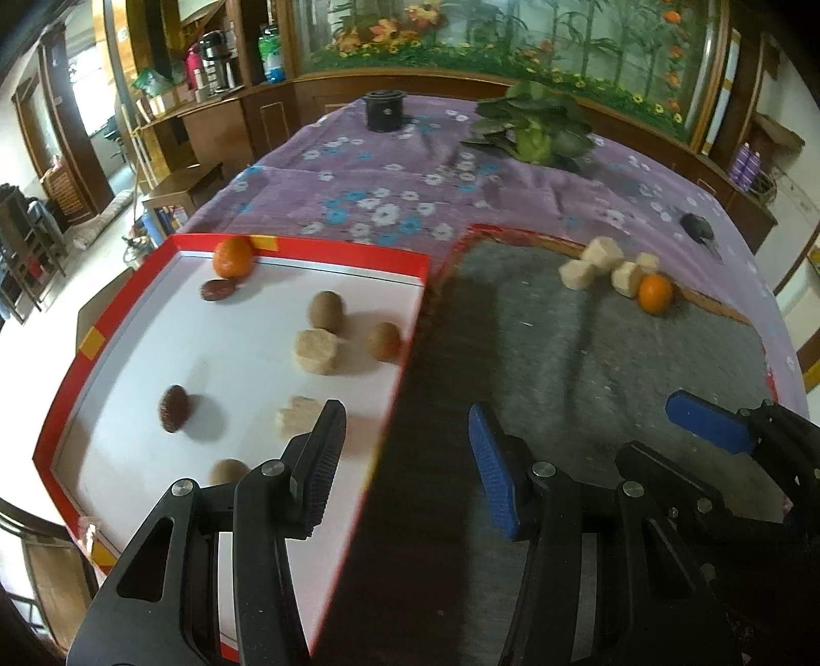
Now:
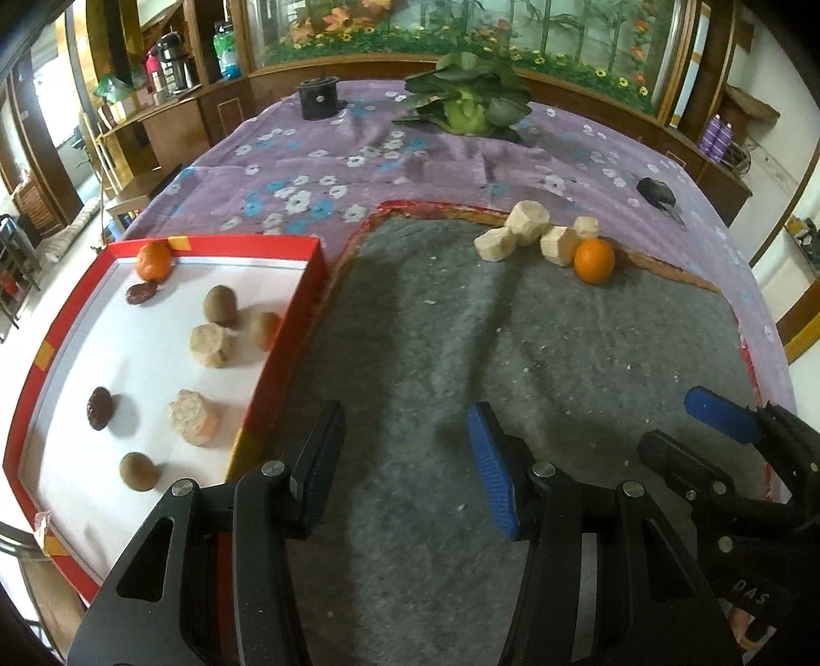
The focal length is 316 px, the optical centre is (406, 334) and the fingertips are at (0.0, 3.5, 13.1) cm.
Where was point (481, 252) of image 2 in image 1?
[565, 281]
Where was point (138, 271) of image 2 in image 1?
[215, 267]
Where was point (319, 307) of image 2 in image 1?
[426, 321]
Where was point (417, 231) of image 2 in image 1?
[510, 257]
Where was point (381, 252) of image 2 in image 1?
[480, 274]
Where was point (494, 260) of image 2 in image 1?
[577, 289]
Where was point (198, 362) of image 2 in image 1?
[301, 367]
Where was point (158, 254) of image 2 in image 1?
[239, 252]
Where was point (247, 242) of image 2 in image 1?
[346, 250]
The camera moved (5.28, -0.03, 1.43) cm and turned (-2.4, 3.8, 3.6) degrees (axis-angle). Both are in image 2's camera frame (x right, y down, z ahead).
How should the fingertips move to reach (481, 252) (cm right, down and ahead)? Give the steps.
Same point in image 1: (565, 281)
Lens distortion: too large to triangulate
Estimated depth: about 20.9 cm
Right of the camera: about 5.1 cm
Down from the camera: about -5.6 cm
From the fingertips = (right, down, depth) - fingertips = (5.1, -5.6, 20.9) - (0.0, 3.5, 13.1) = (5.1, -9.1, 7.8) cm
Is that point where the fingertips would close? no
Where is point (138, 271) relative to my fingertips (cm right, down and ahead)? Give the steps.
Same point in image 1: (215, 267)
Lens distortion: too large to triangulate
Estimated depth: about 18.5 cm
Right of the camera: about -21.8 cm
Down from the camera: about -5.1 cm
From the fingertips = (right, down, depth) - fingertips = (-21.8, -5.1, 18.5) - (0.0, 3.5, 13.1) = (-21.8, -8.6, 5.4) cm
Is that point where the fingertips would close? no
